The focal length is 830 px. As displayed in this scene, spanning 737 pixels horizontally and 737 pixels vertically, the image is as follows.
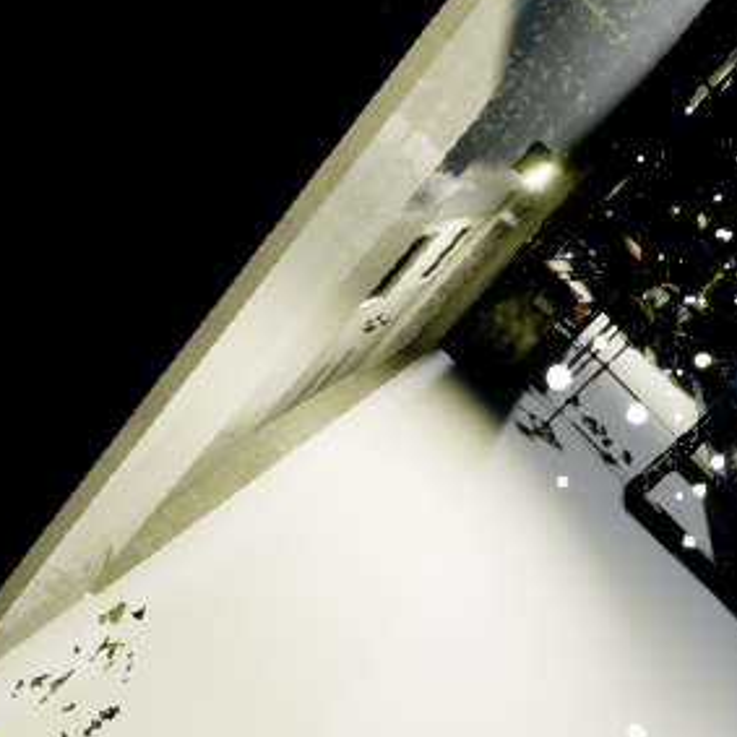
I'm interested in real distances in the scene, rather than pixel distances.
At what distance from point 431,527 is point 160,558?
3085 mm

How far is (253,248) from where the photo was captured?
8.01ft

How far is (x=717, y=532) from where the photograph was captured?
14.8 metres

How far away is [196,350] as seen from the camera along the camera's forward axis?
102 inches

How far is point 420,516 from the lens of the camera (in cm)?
745

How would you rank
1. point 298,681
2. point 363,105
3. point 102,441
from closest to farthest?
point 363,105
point 102,441
point 298,681

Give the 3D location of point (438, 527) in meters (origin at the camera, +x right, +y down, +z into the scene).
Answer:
(0.67, 1.48, 7.52)

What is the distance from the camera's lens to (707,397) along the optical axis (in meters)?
27.0

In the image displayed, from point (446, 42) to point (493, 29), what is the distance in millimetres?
307

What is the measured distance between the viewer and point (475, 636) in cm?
648

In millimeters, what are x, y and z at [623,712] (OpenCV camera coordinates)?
(2355, 3165, 7127)

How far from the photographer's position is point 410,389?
382 inches

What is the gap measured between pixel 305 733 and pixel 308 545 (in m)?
1.63

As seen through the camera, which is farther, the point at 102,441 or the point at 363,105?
the point at 102,441

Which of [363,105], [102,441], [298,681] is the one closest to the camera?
[363,105]

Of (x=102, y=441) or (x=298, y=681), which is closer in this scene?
(x=102, y=441)

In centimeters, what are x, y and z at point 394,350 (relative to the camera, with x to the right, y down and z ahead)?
(35, -17, 977)

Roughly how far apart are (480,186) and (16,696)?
4120 mm

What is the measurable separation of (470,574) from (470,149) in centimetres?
401

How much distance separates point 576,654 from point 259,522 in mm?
3516

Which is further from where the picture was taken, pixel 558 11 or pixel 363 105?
pixel 558 11

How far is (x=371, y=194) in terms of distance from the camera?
8.97 ft

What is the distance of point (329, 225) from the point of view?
2621 mm
